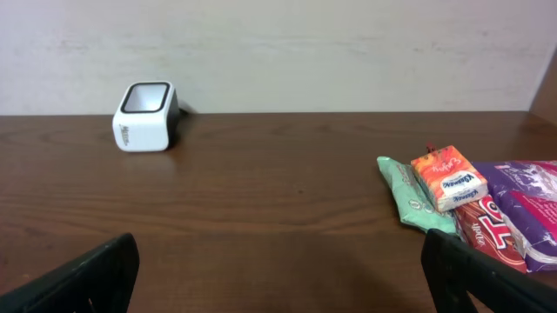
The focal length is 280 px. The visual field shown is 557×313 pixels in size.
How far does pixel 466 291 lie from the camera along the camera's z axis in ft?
0.268

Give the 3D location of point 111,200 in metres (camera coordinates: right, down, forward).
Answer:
(-0.220, 0.061, 0.376)

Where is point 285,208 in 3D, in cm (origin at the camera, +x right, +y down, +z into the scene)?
(1.2, 6.8, 36.2)

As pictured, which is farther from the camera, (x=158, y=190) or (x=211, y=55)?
(x=211, y=55)

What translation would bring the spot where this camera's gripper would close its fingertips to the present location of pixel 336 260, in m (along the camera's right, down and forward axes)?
(0.063, 0.075, 0.199)

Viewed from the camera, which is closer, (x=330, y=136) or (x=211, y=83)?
(x=330, y=136)

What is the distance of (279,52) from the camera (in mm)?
551

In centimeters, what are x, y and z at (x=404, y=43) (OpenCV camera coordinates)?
(25.4, -22.1, 55.5)

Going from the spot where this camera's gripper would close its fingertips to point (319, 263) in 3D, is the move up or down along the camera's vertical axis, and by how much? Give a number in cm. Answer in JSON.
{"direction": "down", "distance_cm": 7.7}

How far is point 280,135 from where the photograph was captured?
532 millimetres

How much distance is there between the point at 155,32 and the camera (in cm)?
52.4

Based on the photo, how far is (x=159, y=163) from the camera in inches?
17.77

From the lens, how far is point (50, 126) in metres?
0.571

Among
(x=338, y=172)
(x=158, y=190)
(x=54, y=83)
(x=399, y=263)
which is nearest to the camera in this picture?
(x=399, y=263)

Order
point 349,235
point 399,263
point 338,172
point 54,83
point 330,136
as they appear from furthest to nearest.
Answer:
point 54,83
point 330,136
point 338,172
point 349,235
point 399,263

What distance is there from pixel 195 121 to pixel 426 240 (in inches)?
21.67

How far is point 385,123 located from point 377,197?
0.832ft

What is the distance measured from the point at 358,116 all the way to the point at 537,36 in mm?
381

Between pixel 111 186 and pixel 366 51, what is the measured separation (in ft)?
1.673

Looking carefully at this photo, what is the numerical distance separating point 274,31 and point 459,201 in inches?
16.34

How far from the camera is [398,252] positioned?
0.301 m

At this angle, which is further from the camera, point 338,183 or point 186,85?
point 186,85

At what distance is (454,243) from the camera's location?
0.081 meters

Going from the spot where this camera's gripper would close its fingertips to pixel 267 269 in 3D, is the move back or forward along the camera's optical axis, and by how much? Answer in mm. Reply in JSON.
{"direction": "forward", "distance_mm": 190}

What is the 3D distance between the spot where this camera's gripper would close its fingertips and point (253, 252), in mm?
221

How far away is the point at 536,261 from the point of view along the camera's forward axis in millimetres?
263

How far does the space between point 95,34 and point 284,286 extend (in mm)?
558
